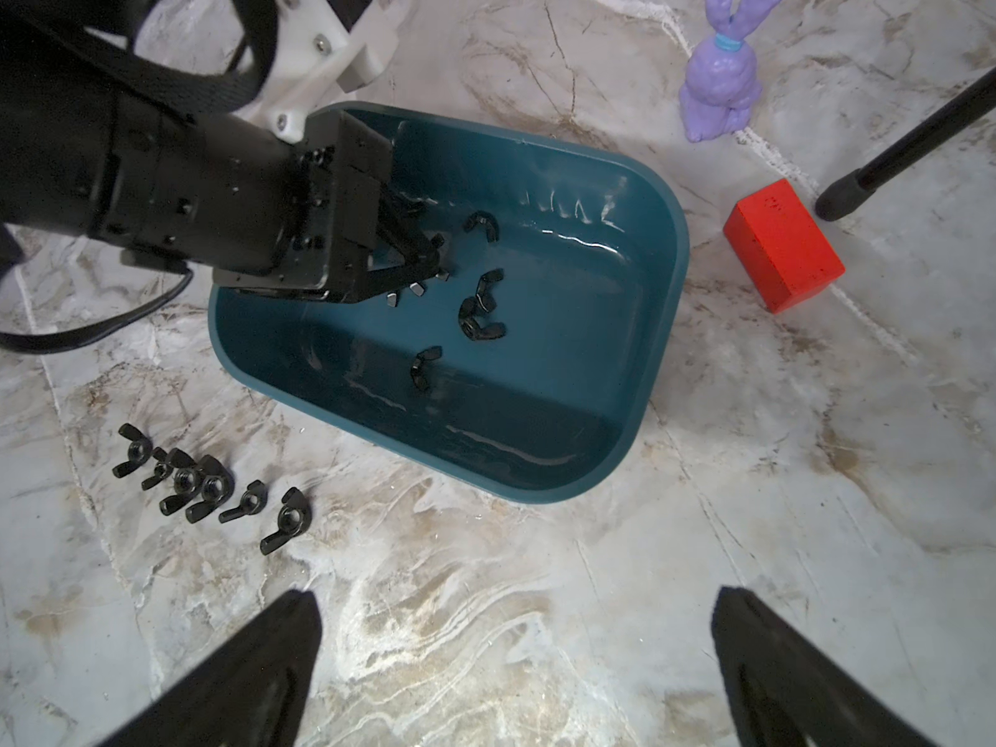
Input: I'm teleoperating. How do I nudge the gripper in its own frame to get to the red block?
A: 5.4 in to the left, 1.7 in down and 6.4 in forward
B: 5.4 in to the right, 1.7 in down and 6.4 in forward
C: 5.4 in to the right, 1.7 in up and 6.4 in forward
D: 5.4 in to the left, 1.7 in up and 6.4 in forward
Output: C
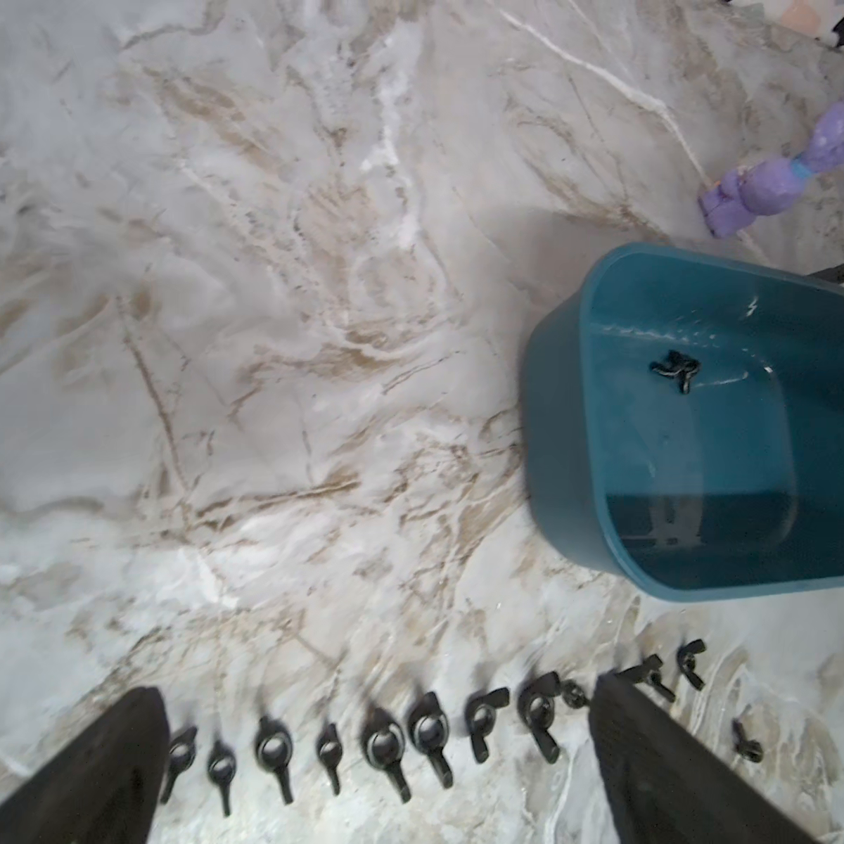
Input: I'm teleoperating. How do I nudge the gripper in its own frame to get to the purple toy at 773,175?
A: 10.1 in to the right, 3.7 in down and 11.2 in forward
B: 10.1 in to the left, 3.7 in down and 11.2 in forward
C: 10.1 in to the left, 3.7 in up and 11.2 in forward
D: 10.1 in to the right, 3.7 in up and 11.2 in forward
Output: D
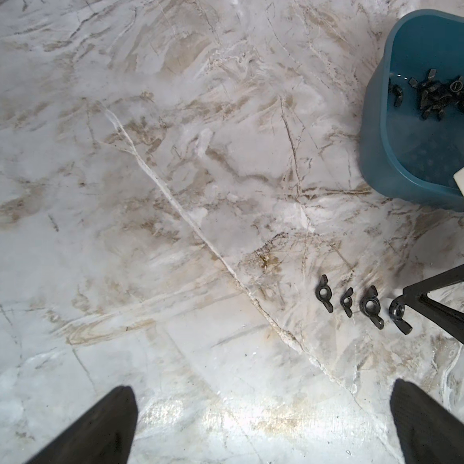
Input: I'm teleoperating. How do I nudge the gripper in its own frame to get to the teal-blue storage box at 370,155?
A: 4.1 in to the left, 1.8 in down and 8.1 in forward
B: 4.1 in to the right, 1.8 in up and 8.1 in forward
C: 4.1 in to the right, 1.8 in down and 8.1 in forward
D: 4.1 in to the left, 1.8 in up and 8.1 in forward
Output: B
